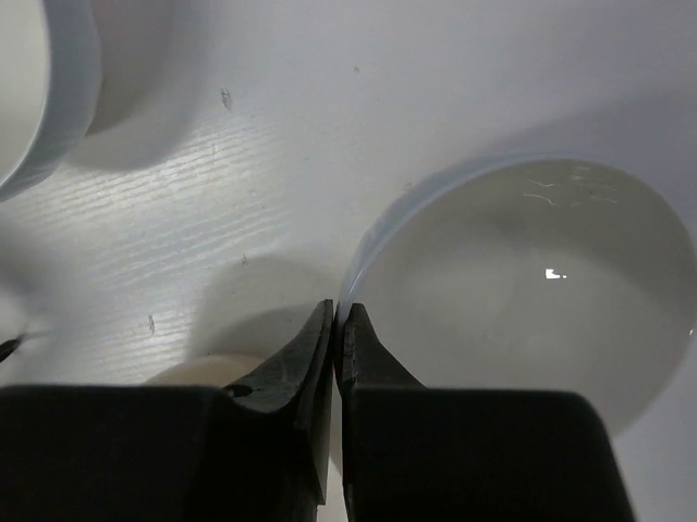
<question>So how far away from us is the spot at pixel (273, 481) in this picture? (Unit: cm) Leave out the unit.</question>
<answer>5.6</answer>
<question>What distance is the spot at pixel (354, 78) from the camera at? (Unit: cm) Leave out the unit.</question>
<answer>17.9</answer>
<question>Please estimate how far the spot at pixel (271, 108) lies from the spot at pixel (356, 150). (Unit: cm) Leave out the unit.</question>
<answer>4.1</answer>
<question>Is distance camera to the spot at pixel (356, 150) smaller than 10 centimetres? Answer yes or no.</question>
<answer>no</answer>
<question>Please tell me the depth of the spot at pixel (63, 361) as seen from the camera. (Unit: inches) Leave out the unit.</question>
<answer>9.0</answer>
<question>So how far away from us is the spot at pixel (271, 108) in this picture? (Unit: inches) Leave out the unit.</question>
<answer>7.2</answer>
